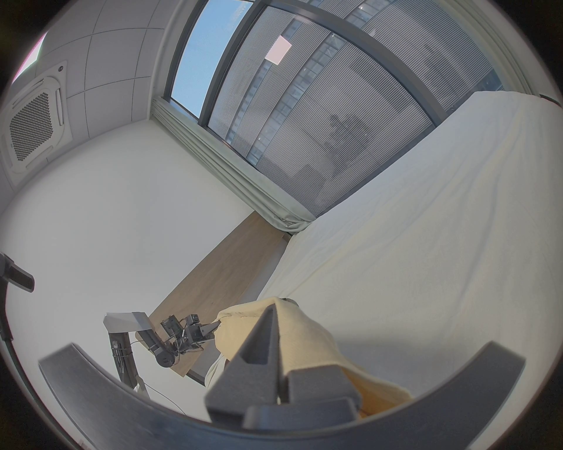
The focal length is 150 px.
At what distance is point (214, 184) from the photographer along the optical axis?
1.469m

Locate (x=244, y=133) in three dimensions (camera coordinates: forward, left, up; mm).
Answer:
(1295, 343, 880)

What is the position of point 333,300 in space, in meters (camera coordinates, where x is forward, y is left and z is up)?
(0.463, -0.175, -0.248)

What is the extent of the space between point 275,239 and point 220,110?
1.401 meters

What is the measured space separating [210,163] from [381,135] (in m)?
1.535

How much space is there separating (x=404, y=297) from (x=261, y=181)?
129.2cm

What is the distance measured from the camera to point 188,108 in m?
1.357

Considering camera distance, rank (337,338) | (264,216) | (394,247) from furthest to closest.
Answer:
(264,216) > (394,247) > (337,338)

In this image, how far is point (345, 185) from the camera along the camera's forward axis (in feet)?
3.986

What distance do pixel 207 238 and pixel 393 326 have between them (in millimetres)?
1250

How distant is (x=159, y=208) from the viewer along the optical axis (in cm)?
107.9

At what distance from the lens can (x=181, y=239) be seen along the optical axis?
41.81 inches

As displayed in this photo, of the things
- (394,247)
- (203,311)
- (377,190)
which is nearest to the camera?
(394,247)

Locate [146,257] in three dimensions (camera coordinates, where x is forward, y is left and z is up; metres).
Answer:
(0.867, 0.965, -0.228)

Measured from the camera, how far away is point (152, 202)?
3.477 ft

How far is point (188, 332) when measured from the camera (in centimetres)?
37.3

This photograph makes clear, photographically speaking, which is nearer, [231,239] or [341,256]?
[341,256]

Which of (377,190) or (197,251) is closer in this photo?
(377,190)

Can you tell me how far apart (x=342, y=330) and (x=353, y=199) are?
0.829m

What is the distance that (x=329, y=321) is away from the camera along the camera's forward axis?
1.324 ft

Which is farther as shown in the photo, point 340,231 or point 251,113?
point 251,113

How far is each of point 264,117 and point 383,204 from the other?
115.9cm

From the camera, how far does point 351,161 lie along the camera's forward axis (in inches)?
42.62
